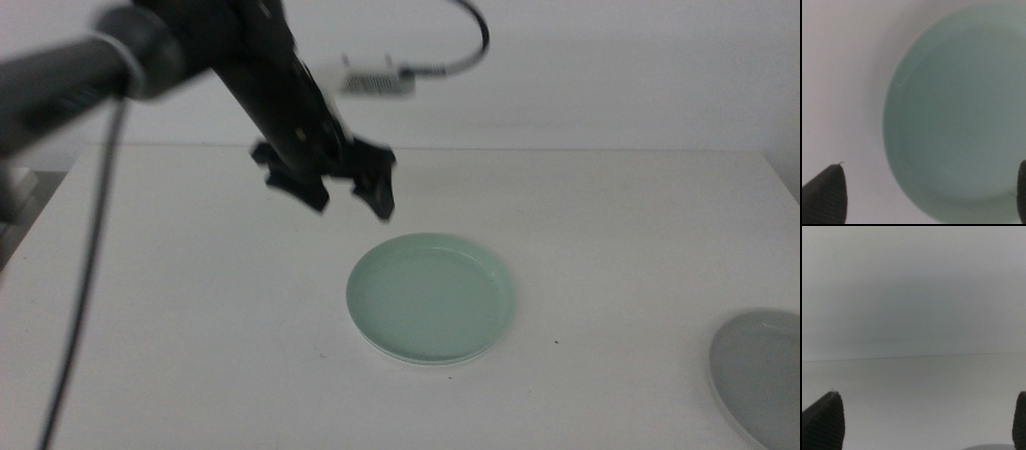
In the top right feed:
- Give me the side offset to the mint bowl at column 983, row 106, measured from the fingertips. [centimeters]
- Estimate: 4.9 centimeters right.
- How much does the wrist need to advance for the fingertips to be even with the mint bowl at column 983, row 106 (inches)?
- The mint bowl at column 983, row 106: 5.0 inches.
